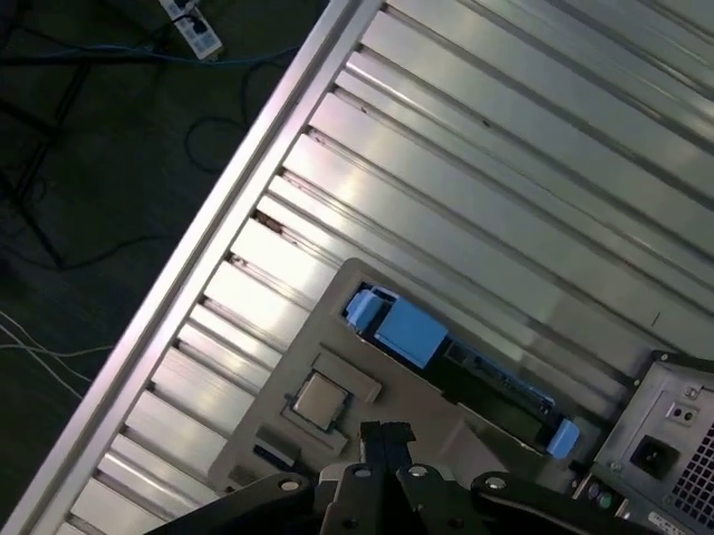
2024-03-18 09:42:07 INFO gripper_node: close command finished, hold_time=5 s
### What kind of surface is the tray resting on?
A grooved, silver metal tabletop

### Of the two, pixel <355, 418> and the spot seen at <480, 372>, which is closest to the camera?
spot seen at <480, 372>

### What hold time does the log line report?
The log line reports a hold time of 5 s.

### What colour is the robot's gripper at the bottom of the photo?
Black

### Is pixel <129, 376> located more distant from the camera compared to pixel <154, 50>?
no

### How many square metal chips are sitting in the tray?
There is one square metal chip in the tray.

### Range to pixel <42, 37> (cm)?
118.5

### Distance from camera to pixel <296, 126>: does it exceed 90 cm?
no

